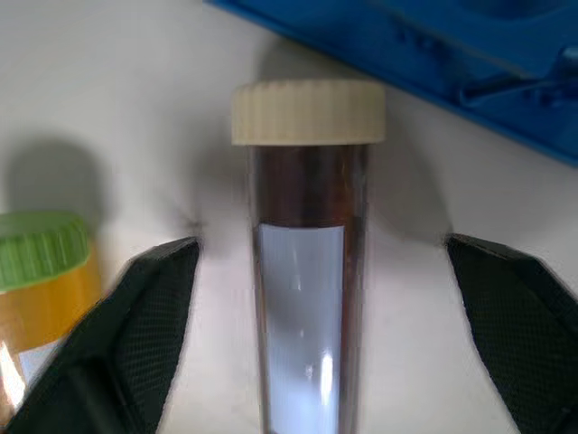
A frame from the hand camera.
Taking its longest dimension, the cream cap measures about 0.034 meters.
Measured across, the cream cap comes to 0.013 meters.
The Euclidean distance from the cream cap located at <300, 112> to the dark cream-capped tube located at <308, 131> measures 0.004 meters.
